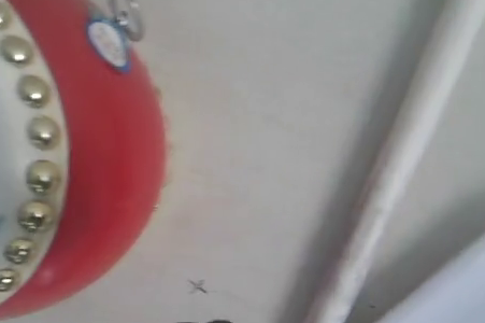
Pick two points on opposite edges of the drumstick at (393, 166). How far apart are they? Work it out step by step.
True size ≈ 1.5 cm
Edge pixels: (377, 159), (412, 174)
Size in the image = √((412 - 377)² + (174 - 159)²) = 38 px
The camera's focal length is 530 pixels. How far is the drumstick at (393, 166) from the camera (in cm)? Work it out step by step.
Depth = focal length × true size / size in the image = 530 × 1.5 / 38 = 20.9 cm
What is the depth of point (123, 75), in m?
0.19
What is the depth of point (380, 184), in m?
0.21
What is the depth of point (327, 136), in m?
0.22
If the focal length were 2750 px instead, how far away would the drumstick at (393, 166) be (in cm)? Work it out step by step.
Depth = focal length × true size / size in the image = 2750 × 1.5 / 38 = 108.6 cm
